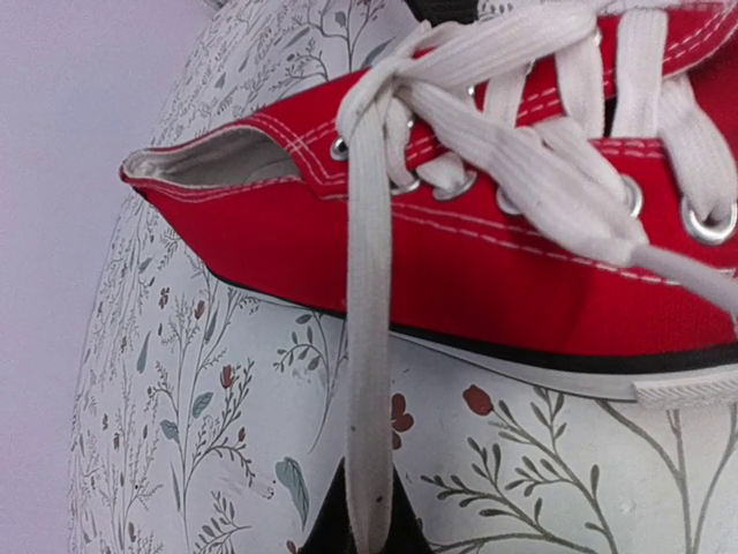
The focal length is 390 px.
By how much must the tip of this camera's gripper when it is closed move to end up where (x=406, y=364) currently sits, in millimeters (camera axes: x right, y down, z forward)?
(12, -24, 24)

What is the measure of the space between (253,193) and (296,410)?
82 millimetres

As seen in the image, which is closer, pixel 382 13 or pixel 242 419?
pixel 242 419

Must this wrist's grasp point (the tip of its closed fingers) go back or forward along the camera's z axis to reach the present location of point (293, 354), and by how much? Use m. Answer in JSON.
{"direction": "forward", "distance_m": 0.056}

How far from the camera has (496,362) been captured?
7.7 centimetres

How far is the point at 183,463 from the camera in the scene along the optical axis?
0.582 feet

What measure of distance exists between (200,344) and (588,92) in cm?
20.3

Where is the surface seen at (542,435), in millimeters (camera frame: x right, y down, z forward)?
(44, 41, 86)

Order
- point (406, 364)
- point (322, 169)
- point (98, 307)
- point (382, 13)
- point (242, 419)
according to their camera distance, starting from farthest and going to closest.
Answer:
point (98, 307) → point (382, 13) → point (242, 419) → point (406, 364) → point (322, 169)

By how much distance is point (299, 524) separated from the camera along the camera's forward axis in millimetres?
121

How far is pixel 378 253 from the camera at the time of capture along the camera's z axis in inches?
2.89

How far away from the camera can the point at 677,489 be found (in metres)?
0.060

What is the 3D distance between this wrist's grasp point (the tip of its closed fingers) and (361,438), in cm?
3.4

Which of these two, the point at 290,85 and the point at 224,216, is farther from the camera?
the point at 290,85

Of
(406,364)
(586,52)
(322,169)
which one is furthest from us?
(406,364)

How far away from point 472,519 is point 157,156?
0.162 meters

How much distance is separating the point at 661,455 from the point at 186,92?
0.518 meters

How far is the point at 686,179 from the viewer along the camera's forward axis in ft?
0.144

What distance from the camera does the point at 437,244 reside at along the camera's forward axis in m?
0.070

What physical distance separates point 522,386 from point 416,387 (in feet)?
0.106

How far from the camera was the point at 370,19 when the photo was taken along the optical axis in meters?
0.200

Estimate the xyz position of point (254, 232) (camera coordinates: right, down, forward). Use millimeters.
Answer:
(-30, -11, 103)

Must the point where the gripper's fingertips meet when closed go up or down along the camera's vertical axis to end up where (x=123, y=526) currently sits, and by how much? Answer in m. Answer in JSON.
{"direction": "down", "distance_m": 0.134}

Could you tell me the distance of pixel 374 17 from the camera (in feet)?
0.650

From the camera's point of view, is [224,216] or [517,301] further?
[224,216]

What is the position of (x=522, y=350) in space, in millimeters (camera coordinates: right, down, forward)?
(29, 15, 68)
